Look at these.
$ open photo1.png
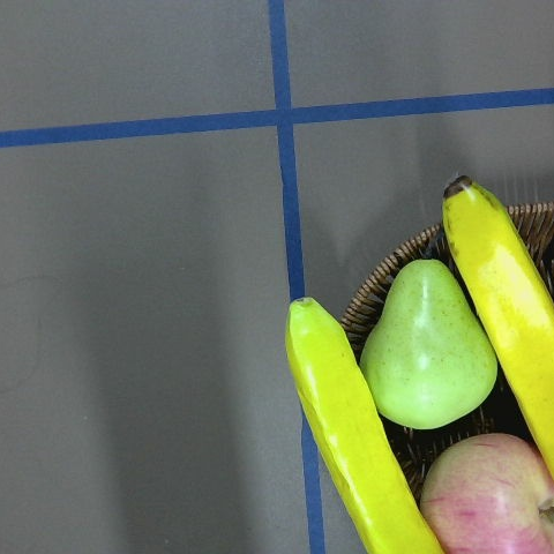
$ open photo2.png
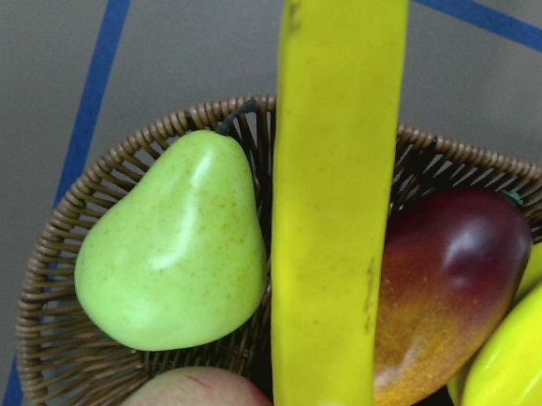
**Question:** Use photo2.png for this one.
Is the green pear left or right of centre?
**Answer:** Left

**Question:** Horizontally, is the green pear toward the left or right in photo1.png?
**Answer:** Right

